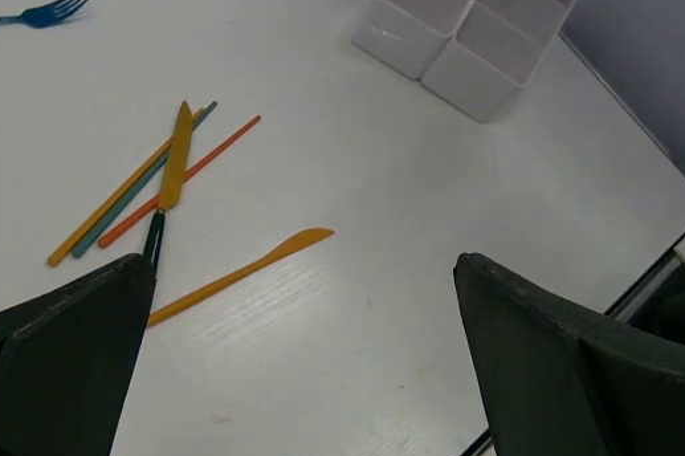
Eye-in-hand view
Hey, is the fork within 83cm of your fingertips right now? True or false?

True

